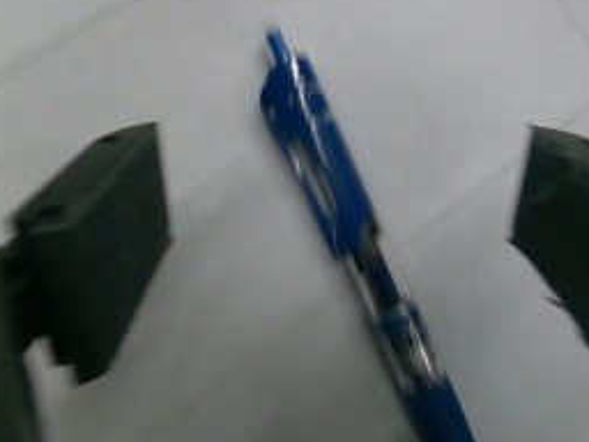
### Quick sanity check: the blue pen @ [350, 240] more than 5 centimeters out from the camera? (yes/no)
Yes

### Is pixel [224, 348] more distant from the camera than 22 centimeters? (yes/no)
No

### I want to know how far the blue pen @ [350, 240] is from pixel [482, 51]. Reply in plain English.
Between the blue pen @ [350, 240] and pixel [482, 51], the distance is 6.4 centimeters.

